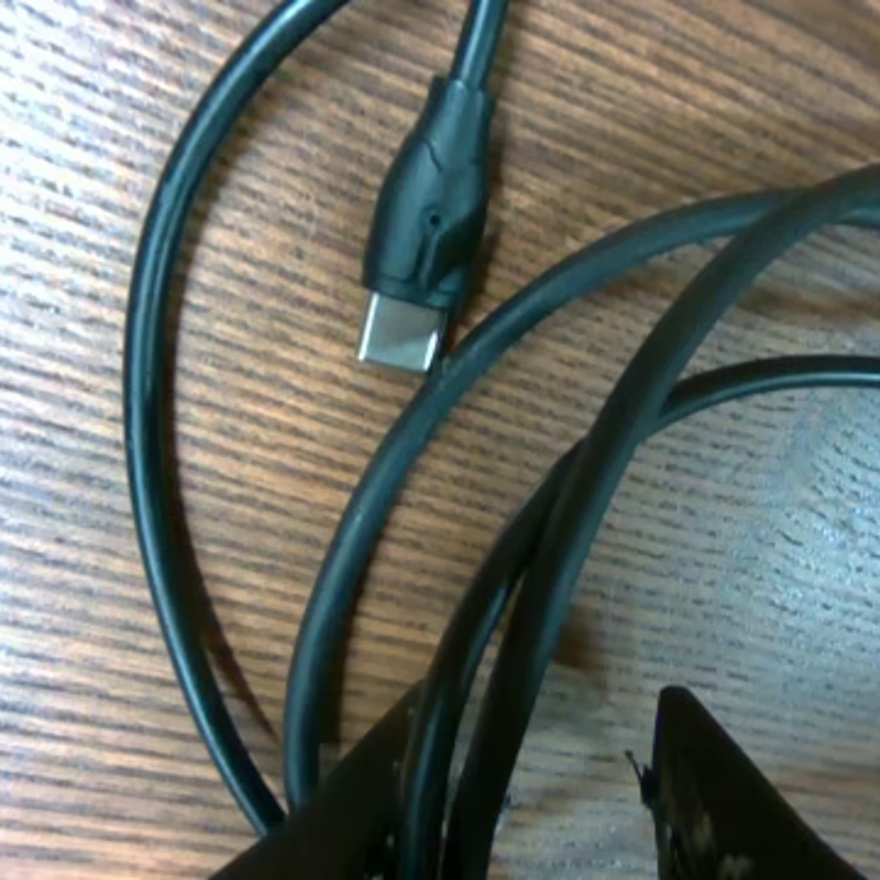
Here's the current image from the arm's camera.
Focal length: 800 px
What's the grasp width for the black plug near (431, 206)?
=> 1.0 centimetres
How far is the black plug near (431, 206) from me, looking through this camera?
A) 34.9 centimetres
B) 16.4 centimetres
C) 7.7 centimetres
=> C)
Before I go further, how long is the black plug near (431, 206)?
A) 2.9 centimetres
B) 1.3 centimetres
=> A)
